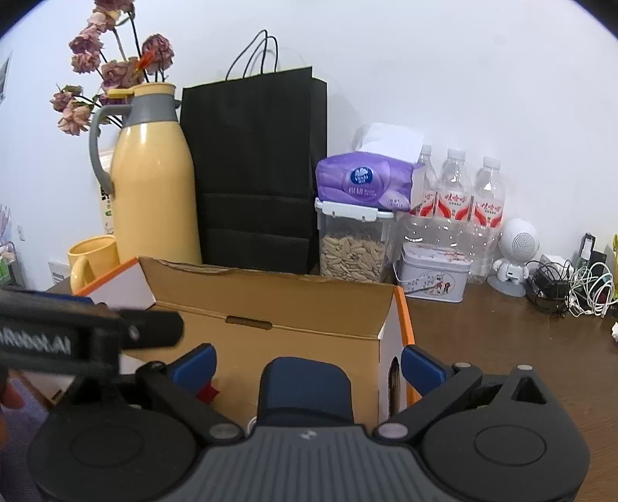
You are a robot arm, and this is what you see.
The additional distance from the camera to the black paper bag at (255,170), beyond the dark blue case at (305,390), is 8.7 inches.
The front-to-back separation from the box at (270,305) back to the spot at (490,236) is 3.8 inches.
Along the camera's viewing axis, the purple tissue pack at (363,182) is 14.0 inches out.
